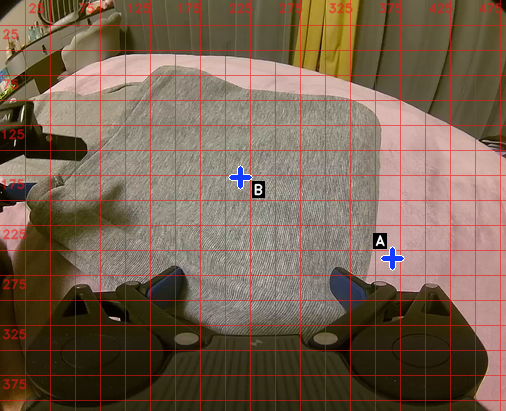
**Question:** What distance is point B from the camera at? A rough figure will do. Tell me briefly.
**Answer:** I'd estimate 19 cm.

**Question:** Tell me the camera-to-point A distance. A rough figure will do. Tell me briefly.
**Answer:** It's roughly 17 cm from the lens.

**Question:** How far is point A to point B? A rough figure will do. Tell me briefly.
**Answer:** approx 14 cm

